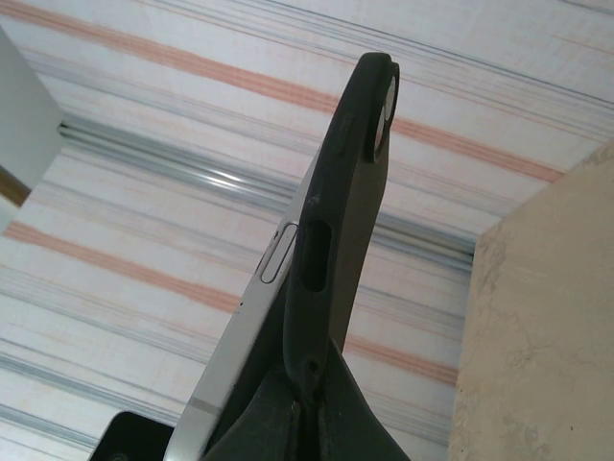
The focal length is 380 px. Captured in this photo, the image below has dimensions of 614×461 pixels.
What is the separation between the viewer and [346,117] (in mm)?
108

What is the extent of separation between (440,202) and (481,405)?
1.131 feet

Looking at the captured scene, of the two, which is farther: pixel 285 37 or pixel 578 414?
pixel 285 37

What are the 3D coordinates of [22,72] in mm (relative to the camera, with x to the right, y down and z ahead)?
(-1113, -613, 1479)

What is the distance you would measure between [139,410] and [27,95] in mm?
1546

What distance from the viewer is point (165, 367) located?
2.287ft

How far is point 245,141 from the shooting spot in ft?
2.376

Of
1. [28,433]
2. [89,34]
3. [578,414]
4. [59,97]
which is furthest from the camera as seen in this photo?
[59,97]

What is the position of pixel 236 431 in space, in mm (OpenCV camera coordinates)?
(-11, 32, 60)

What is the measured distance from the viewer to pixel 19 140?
5.989 ft

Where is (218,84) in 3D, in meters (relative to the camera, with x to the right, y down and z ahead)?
(-0.138, -0.230, 0.603)

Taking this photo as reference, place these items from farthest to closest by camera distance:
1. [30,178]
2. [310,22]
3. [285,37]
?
[30,178], [285,37], [310,22]

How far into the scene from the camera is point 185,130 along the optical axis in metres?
0.749

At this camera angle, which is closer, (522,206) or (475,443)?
(475,443)

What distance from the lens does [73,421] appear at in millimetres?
652

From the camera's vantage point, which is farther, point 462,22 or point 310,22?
point 310,22

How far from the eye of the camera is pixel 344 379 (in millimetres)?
74

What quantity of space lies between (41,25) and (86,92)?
0.146 m

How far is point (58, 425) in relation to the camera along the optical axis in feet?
2.126

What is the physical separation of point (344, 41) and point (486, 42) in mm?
161

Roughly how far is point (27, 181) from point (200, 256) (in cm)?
193.3

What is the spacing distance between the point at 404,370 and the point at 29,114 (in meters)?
1.894

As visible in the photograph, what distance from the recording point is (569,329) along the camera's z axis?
17.08 inches
